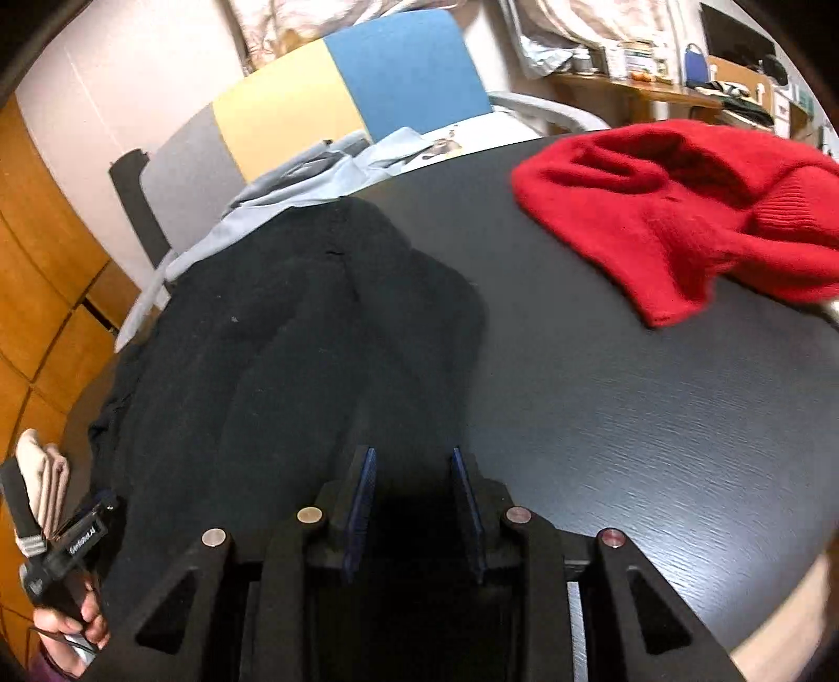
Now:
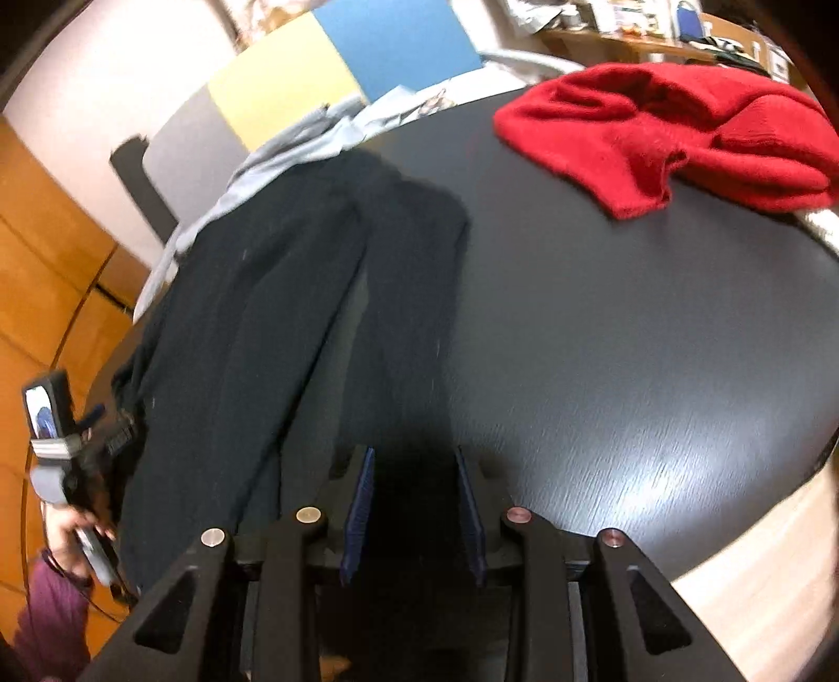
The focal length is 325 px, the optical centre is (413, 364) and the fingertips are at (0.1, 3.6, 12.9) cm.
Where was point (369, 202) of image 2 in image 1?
[368, 267]
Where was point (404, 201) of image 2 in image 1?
[407, 271]
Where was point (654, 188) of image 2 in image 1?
[697, 290]
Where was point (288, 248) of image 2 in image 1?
[282, 303]
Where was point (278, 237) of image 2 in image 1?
[271, 289]
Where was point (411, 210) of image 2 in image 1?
[415, 279]
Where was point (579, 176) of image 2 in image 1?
[611, 265]
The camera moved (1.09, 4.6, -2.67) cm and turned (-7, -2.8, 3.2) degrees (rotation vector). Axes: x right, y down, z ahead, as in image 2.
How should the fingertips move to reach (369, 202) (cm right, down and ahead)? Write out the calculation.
Same point in image 1: (368, 267)
Lens distortion: too large to triangulate
Depth by eye ≈ 25.1 cm
Right of the camera ≈ -3.7 cm
Down from the camera ≈ -13.8 cm
Offset = (right, down, depth) - fingertips = (-3.7, -13.8, 25.1) - (0.1, 3.6, 12.9) = (-3.8, -17.4, 12.2) cm
Is that point where the fingertips would close? no
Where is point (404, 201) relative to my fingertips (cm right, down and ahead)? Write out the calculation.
Same point in image 1: (407, 271)
Lens distortion: too large to triangulate
Depth by eye ≈ 23.8 cm
Right of the camera ≈ -0.8 cm
Down from the camera ≈ -13.1 cm
Offset = (right, down, depth) - fingertips = (-0.8, -13.1, 23.8) - (0.1, 3.6, 12.9) = (-0.9, -16.7, 10.9) cm
Is that point where the fingertips would close? no
